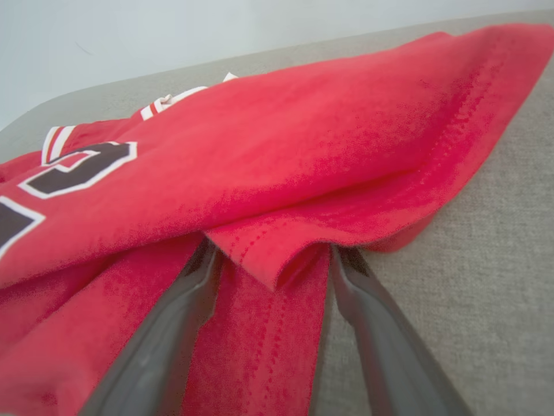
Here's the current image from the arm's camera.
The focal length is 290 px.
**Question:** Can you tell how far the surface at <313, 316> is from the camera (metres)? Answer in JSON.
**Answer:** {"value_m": 0.093}

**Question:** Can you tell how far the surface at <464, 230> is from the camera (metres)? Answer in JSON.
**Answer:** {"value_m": 0.100}

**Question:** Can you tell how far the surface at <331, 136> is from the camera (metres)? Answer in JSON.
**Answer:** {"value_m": 0.090}

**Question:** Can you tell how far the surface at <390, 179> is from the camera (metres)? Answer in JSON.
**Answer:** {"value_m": 0.099}

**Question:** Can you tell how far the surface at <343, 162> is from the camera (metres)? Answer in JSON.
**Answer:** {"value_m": 0.088}

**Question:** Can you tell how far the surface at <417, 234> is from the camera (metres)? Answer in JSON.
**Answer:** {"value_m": 0.104}

